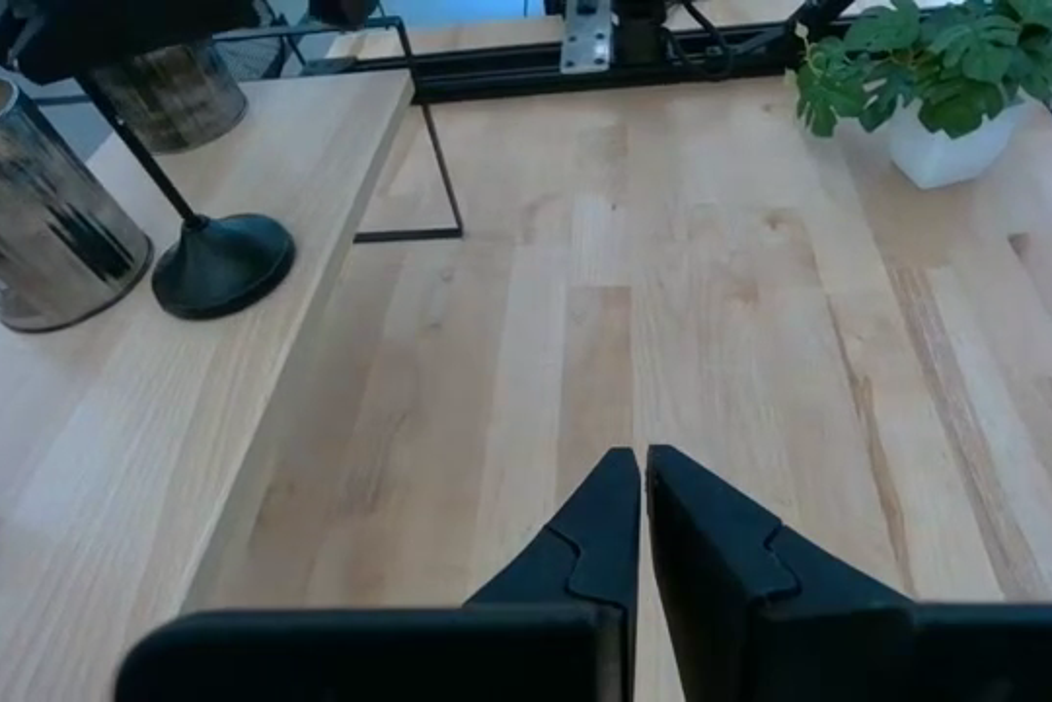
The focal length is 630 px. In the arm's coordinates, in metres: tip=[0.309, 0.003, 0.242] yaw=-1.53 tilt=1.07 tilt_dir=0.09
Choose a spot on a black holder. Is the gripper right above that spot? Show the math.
Black holder: at (226, 264)
Going straight down, the gripper lands: below the picture
Gap right in the picture: about -0.183 m
Gap up in the picture: about 0.171 m
Picture right, in the arm's axes = (cos(yaw), sin(yaw)) = (cos(-1.53), sin(-1.53)) = (0.041, -0.999)
Picture up, in the arm's axes = (-sin(yaw), cos(yaw)) = (0.999, 0.041)
Move = gap right * picture right + gap up * picture up = -0.183 * (0.041, -0.999) + 0.171 * (0.999, 0.041) = (0.163, 0.190) m
Goal = tip + move = (0.309, 0.003) + (0.163, 0.190) = (0.472, 0.193) m
Distance to move = sqrt(0.163^2 + 0.190^2) = 0.250 m
Lined up (within 0.02 m)? 0.250 >= 0.02, so no
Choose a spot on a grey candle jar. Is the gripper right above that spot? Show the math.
Grey candle jar: at (49, 250)
Going straight down, the gripper lands: below the picture
Gap right in the picture: about -0.254 m
Gap up in the picture: about 0.163 m
Picture right, in the arm's axes = (cos(yaw), sin(yaw)) = (cos(-1.53), sin(-1.53)) = (0.041, -0.999)
Picture up, in the arm's axes = (-sin(yaw), cos(yaw)) = (0.999, 0.041)
Move = gap right * picture right + gap up * picture up = -0.254 * (0.041, -0.999) + 0.163 * (0.999, 0.041) = (0.152, 0.260) m
Goal = tip + move = (0.309, 0.003) + (0.152, 0.260) = (0.461, 0.263) m
Distance to move = sqrt(0.152^2 + 0.260^2) = 0.301 m
Lined up (within 0.02 m)? 0.301 >= 0.02, so no
